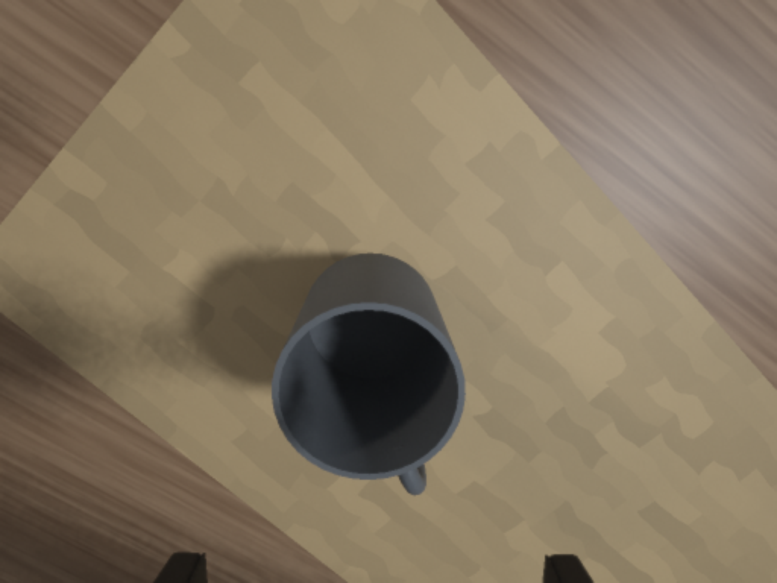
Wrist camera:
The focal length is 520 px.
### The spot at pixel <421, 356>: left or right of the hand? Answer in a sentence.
Measured against the claw, the spot at pixel <421, 356> lies right.

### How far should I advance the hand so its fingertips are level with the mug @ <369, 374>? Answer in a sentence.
In the gripper's forward direction, the gap from the tips to the mug @ <369, 374> measures 18.8 cm.

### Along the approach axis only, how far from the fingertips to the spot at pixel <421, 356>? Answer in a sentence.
Depth-wise, along the approach, the spot at pixel <421, 356> lies in front of the fingers by 18.4 cm.

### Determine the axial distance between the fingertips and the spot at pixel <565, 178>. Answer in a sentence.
To be level with the spot at pixel <565, 178>, the gripper must still advance 19.0 cm.

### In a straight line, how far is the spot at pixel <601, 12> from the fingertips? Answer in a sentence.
Distance from the claw tips to the spot at pixel <601, 12> is estimated at 29.1 cm.

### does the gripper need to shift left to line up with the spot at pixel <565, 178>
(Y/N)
N

